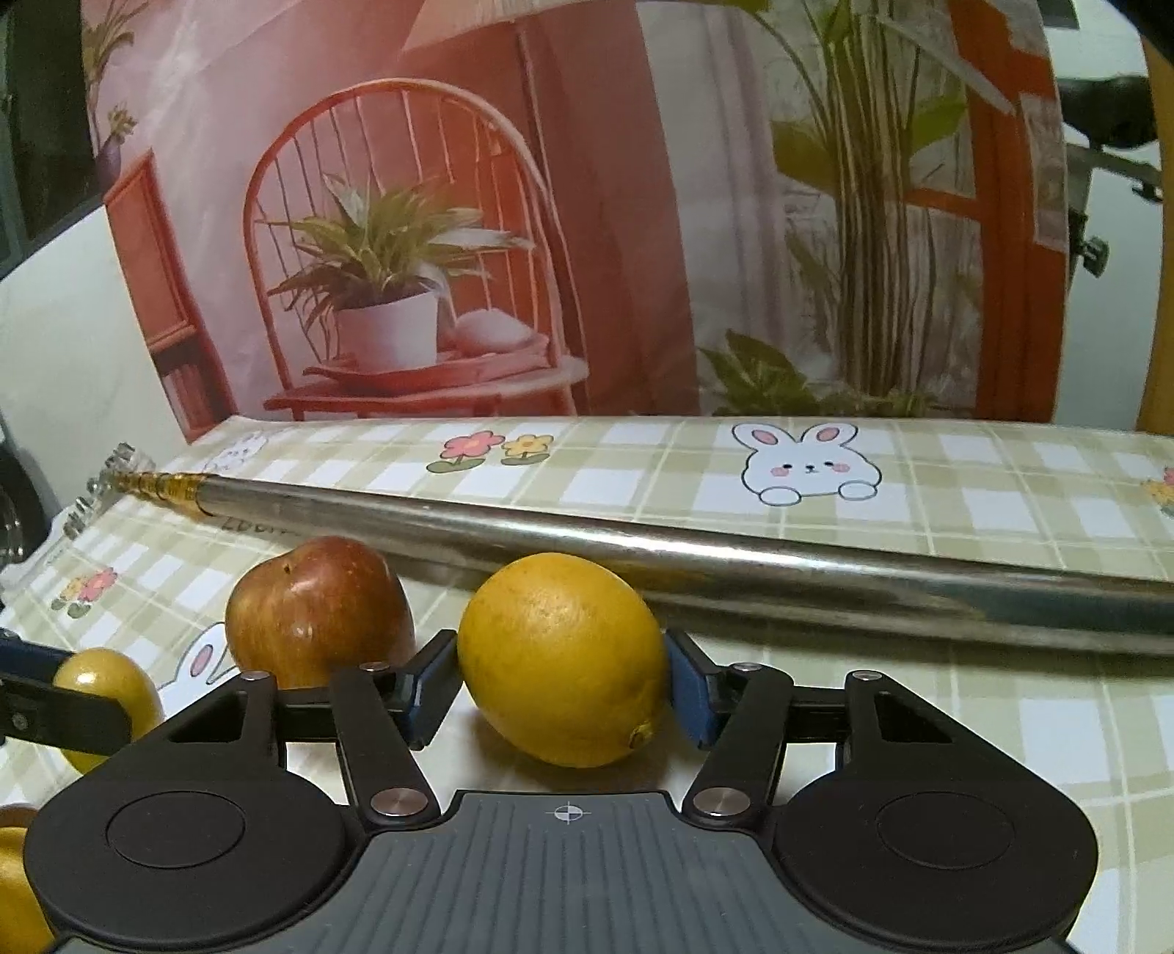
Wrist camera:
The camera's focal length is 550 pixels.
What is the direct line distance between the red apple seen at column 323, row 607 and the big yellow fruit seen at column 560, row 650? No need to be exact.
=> 8 centimeters
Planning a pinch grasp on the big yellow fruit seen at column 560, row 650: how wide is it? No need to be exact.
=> 5 centimeters
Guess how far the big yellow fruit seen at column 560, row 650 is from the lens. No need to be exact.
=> 12 centimeters
